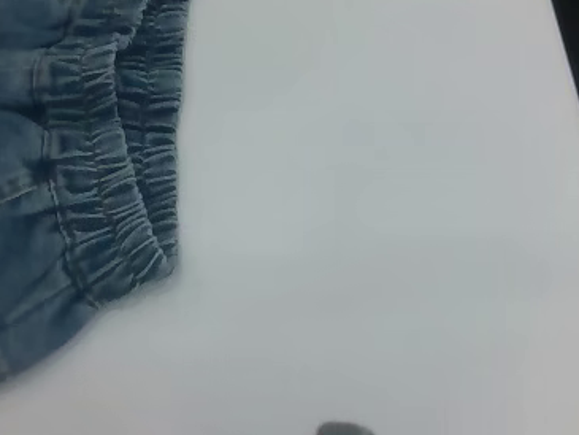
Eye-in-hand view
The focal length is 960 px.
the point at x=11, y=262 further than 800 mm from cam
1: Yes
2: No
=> 2
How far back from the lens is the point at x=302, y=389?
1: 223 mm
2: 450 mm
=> 2
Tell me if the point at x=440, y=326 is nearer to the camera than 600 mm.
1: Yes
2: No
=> 1
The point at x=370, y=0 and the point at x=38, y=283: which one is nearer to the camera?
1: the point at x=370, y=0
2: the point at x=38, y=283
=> 2
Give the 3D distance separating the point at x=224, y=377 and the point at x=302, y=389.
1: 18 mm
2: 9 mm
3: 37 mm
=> 3
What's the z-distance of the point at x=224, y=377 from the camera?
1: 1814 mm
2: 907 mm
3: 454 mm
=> 3
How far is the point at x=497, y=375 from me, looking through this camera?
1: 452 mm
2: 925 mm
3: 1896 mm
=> 1
